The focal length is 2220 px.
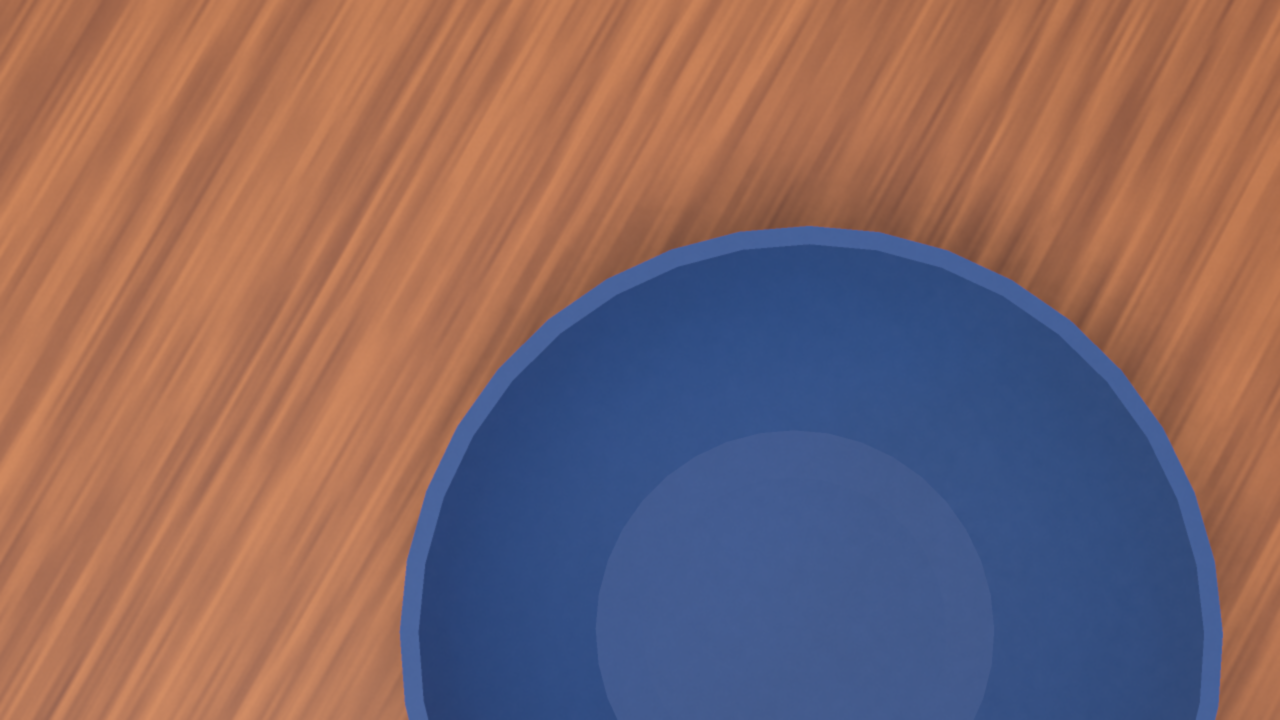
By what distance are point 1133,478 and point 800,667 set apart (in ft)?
0.222

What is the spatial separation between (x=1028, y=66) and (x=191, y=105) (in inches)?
6.00

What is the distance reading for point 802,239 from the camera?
1.179ft

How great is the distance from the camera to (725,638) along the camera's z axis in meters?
0.389

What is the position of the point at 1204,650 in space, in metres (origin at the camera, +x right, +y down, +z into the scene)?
(0.090, 0.046, 0.353)

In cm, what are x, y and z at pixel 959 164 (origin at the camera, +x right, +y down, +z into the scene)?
(5.8, -3.5, 40.2)

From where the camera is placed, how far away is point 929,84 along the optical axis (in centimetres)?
40.4

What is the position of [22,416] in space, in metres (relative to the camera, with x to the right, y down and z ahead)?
(-0.111, 0.010, 0.397)

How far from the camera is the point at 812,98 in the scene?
1.323 ft

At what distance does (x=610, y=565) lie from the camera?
39.0cm

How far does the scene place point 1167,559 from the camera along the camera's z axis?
36.1 centimetres

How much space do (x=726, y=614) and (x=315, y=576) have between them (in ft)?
0.240

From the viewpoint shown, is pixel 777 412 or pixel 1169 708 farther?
pixel 777 412

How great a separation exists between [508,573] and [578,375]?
3.6cm

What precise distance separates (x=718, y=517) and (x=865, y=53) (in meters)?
0.089

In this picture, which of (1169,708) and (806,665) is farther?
(806,665)

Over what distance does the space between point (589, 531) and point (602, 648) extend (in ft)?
0.068

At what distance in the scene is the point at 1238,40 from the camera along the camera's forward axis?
405 mm

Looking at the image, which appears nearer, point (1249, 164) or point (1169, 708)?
point (1169, 708)

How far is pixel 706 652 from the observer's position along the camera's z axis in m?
0.389

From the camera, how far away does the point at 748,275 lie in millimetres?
367
